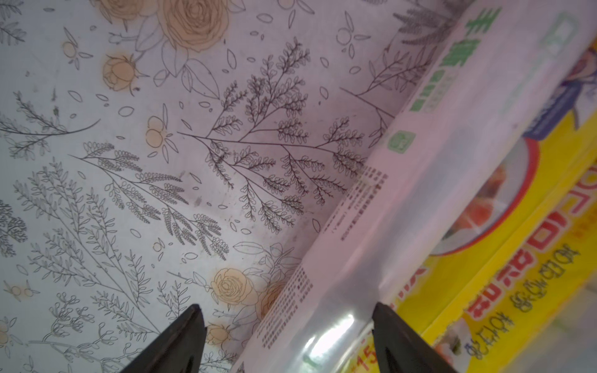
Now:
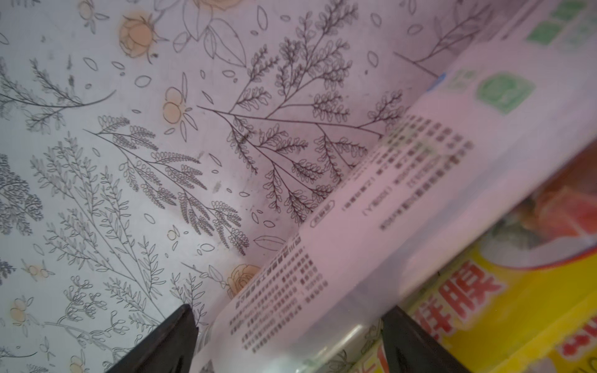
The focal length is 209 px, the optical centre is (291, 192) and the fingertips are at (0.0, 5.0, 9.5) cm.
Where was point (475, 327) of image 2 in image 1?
[409, 302]
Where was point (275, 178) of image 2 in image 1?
[249, 192]
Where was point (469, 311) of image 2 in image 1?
[405, 292]
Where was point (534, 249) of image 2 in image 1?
[445, 240]
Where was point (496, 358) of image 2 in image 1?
[424, 324]
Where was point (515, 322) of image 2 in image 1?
[435, 295]
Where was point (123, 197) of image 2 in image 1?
[109, 215]
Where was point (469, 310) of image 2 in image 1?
[405, 291]
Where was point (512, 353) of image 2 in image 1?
[434, 319]
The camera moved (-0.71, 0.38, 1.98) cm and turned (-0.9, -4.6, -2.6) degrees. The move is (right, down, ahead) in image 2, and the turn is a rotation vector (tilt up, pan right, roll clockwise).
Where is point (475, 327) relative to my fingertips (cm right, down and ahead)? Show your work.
In image 1: (409, 302)
Lens distortion: small
Corrected for the turn = (409, 302) rotated by (0.9, 4.6, 2.6) degrees = (426, 309)
Shift in x = 426 - 475 = -49 px
Pixels from centre = 426 - 291 = 135 px
Depth = (focal length * move right - pixels from centre * move ahead) / shift = (209 * (-0.71) - 135 * 1.98) / (-49) = (-148.39 - 267.3) / (-49) = -415.69 / (-49) = 8.5 cm
Right of the camera ~ 7.5 cm
Down from the camera ~ 5.1 cm
From the fingertips = (right, down, depth) - fingertips = (7.5, 5.1, 8.5) - (0.0, 5.0, 9.5) = (7.5, 0.1, -1.0) cm
Between the fingers? no
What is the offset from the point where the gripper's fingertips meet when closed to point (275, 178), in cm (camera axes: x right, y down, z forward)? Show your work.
In image 1: (249, 192)
Lens distortion: small
Corrected for the turn = (249, 192) rotated by (0.9, 4.6, 2.6) degrees = (266, 187)
Shift in x = 266 - 275 = -9 px, too small to triangulate
Depth by eye ~ 11.3 cm
Right of the camera = (x - centre x) * depth / focal length = (275 - 291) * 11.3 / 209 = -0.9 cm
Down from the camera = (y - centre y) * depth / focal length = (178 - 192) * 11.3 / 209 = -0.8 cm
From the fingertips = (right, down, depth) - fingertips = (-0.9, -0.8, 11.3) - (0.0, 5.0, 9.5) = (-0.9, -5.8, 1.8) cm
Between the fingers? no
